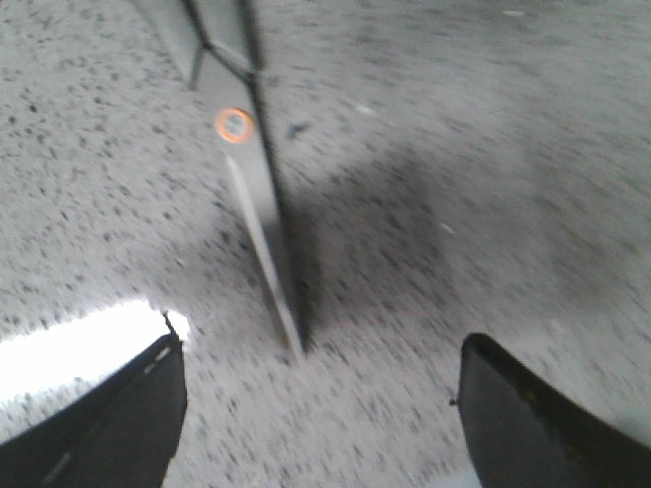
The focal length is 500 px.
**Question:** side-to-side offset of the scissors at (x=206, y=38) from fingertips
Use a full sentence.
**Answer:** The sideways correction needed to align the end effector with the scissors at (x=206, y=38) is 3.8 centimeters to the left.

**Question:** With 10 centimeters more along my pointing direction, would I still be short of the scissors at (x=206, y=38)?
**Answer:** No

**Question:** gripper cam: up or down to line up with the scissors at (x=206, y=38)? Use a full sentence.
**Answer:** Judging by the wrist camera, the tool tip reaches alignment with the scissors at (x=206, y=38) by moving up.

